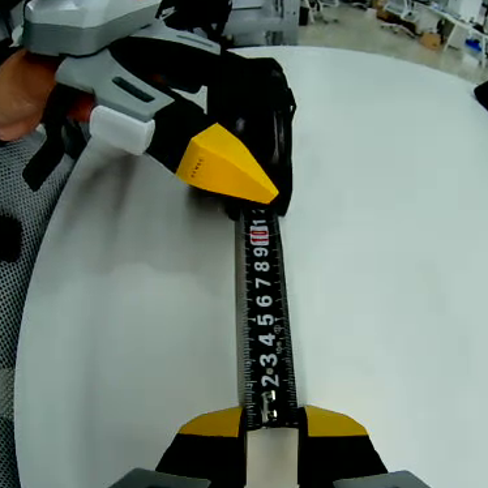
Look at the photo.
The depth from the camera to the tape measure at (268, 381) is 11.0 cm.
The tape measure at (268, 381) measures 2.3 cm across.
